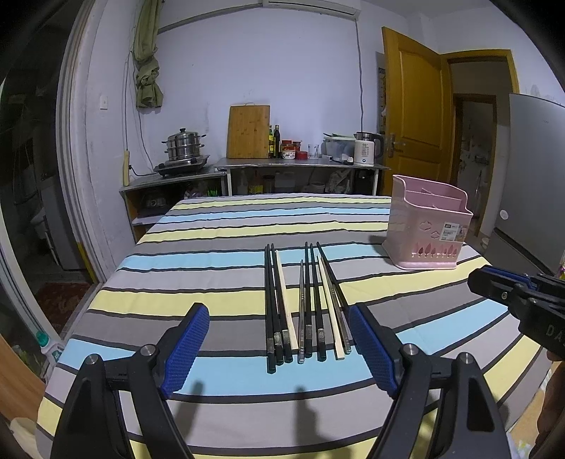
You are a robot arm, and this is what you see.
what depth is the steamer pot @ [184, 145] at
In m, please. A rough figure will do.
1.2 m
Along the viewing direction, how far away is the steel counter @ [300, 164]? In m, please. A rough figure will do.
1.3 m
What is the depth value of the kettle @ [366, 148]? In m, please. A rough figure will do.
1.3 m
